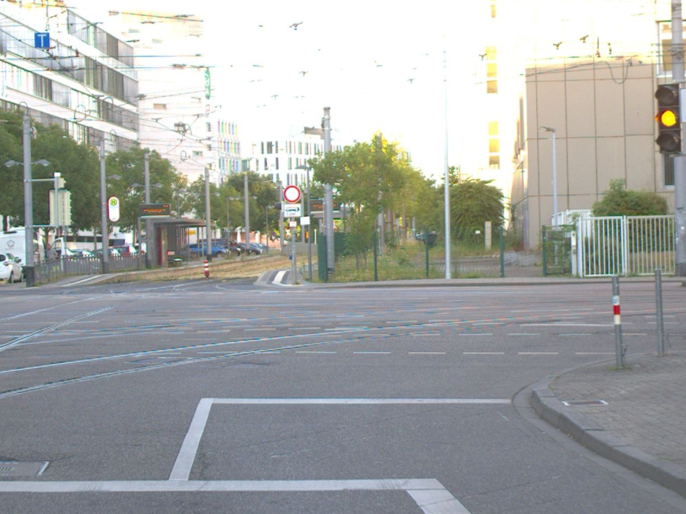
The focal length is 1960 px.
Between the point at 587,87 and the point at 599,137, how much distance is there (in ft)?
6.76

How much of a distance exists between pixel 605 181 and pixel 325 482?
6801cm

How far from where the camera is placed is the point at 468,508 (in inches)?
453

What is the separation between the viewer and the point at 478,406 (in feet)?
59.5

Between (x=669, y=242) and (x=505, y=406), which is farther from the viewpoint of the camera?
(x=669, y=242)

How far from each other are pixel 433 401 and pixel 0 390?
4561mm

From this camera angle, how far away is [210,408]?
17.8 metres

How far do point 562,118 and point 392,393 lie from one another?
61435mm

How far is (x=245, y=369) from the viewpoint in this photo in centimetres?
2271

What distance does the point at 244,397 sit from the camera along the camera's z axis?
62.7 feet

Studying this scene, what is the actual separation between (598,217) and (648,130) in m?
15.7

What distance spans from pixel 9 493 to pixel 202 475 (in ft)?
4.76

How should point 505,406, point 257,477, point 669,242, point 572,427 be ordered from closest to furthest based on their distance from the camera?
1. point 257,477
2. point 572,427
3. point 505,406
4. point 669,242

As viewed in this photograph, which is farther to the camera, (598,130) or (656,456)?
(598,130)

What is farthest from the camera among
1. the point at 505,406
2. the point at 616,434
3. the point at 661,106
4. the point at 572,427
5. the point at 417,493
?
the point at 661,106

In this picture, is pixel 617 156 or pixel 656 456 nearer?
pixel 656 456

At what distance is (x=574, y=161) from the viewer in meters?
79.8

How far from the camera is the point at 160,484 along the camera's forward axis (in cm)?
1259

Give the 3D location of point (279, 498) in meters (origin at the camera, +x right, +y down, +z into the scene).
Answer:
(-0.38, 1.46, 11.84)

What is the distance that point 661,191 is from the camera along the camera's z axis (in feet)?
221

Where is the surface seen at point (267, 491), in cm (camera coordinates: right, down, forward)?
(-47, 144, 1210)

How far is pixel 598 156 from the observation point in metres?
79.7

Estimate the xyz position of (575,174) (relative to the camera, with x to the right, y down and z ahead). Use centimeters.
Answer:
(947, -334, 7978)
